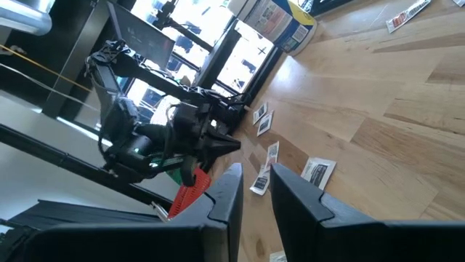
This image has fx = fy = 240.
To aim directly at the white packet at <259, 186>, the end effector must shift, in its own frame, down.
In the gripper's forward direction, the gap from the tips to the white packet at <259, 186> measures 27.5cm.
